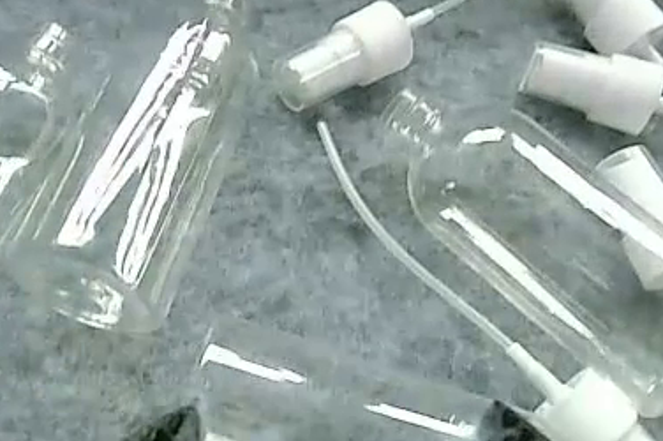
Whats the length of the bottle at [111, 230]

92 millimeters

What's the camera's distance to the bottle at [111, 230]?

202 millimeters

